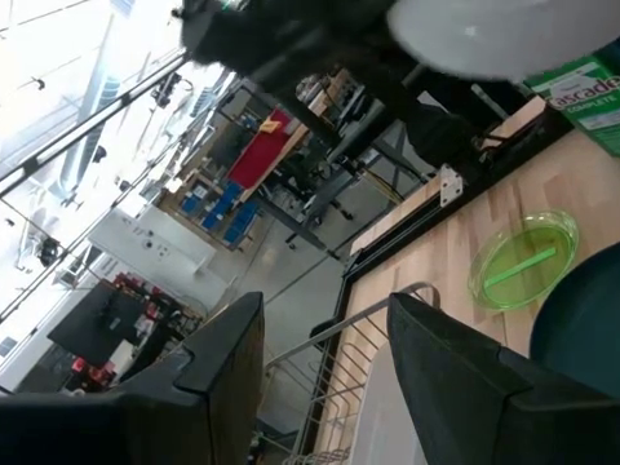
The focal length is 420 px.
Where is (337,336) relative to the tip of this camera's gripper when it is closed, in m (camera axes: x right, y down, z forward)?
(0.049, 0.185, 0.716)

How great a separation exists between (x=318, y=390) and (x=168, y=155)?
470.2cm

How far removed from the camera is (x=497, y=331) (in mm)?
516

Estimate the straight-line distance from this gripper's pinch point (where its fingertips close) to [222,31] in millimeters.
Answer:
352

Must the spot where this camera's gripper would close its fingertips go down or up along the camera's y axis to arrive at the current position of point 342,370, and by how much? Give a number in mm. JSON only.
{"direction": "down", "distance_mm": 224}

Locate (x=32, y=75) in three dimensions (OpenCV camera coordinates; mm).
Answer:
(-2472, -1401, 3591)

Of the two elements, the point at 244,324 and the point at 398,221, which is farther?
the point at 398,221

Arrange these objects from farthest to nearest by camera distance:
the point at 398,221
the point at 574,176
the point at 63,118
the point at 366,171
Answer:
1. the point at 63,118
2. the point at 366,171
3. the point at 398,221
4. the point at 574,176

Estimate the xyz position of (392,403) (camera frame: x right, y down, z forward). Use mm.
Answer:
(76, 160, 392)

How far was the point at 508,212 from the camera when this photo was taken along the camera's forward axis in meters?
0.646

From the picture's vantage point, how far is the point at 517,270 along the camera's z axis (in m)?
0.554

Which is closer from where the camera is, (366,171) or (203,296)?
(366,171)

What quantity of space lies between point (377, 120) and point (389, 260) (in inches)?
20.26

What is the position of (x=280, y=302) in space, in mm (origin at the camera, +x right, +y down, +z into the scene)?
(-284, 676, 4015)

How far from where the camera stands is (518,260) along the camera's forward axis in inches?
22.19

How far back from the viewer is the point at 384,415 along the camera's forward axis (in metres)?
0.388

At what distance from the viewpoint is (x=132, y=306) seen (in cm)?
302.9

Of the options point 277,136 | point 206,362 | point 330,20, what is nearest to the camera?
point 206,362

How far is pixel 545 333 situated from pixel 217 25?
430 mm

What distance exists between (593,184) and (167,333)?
2985mm

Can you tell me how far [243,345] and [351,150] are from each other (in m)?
1.257

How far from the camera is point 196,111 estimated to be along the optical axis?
4.959 metres

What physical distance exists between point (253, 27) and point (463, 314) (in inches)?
17.57

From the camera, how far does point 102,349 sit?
2787 mm

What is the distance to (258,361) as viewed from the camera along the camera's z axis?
0.300 ft

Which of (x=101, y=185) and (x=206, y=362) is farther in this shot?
(x=101, y=185)

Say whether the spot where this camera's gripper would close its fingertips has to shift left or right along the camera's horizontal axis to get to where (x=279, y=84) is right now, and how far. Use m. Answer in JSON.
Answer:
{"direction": "left", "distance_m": 0.037}
